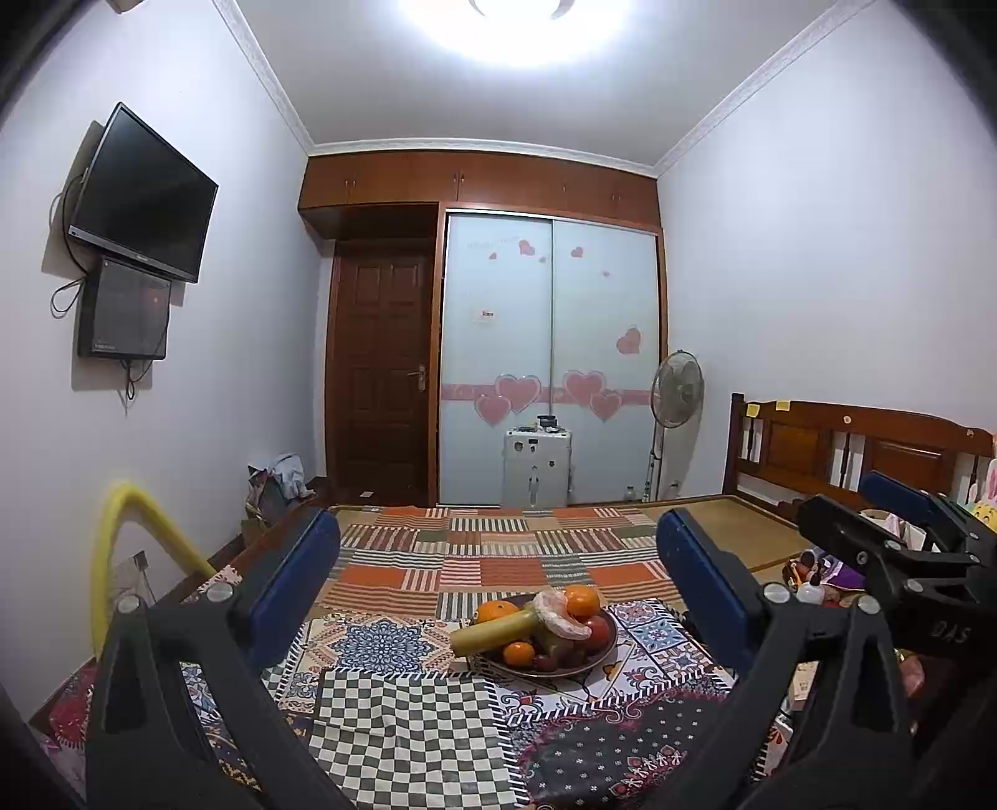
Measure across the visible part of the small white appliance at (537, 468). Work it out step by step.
Physical span ≈ 35.0 cm
Edge pixels: (504, 467), (569, 469)
Apparent span = sqrt((569 - 504)^2 + (469 - 467)^2) = 65 px
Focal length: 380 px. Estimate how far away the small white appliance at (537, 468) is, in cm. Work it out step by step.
Depth = focal length * physical span / apparent span = 380 * 35.0 / 65 = 204.6 cm
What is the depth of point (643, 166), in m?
2.305
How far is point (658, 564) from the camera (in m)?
1.020
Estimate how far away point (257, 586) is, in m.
0.067
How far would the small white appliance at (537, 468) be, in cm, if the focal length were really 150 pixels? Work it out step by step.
Depth = focal length * physical span / apparent span = 150 * 35.0 / 65 = 80.8 cm
